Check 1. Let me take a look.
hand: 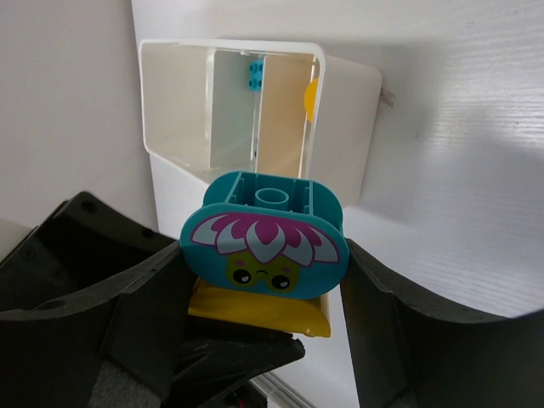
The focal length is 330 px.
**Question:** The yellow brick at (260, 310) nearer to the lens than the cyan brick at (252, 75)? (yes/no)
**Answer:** yes

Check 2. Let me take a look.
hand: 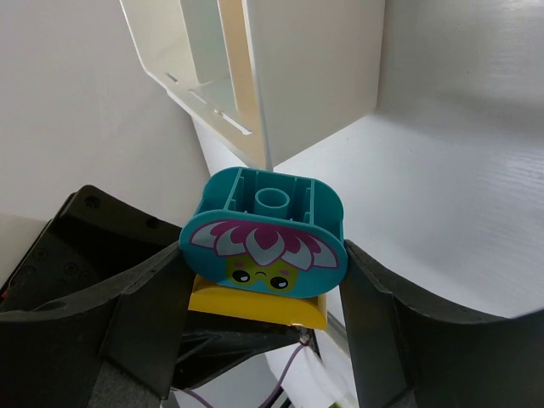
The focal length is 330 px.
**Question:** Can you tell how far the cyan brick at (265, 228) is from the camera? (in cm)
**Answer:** 11.3

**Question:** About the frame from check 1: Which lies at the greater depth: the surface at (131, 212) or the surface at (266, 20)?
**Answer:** surface at (131, 212)

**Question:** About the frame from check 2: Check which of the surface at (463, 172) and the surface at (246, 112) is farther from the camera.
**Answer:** surface at (246, 112)

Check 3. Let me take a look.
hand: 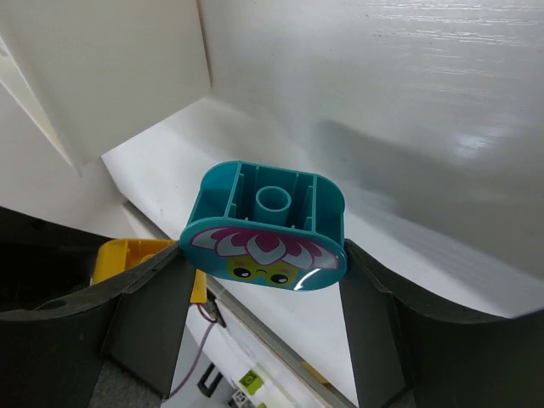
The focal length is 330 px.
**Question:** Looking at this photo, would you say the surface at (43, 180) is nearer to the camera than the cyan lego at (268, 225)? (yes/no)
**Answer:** no

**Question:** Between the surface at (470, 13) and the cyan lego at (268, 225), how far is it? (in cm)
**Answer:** 8.4

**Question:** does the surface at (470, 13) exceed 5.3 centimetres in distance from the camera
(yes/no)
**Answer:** yes

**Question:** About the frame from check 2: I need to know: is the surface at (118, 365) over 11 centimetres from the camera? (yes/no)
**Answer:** no

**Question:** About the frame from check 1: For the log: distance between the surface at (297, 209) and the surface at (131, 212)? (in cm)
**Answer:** 65.5

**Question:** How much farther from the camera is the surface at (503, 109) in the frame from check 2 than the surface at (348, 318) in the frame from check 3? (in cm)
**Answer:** 3.0

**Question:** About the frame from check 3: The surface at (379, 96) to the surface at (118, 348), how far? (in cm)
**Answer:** 11.5

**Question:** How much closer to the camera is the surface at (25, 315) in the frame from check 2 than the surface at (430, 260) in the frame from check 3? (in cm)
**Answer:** 8.5

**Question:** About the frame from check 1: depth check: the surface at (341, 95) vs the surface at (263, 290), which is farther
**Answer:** surface at (341, 95)

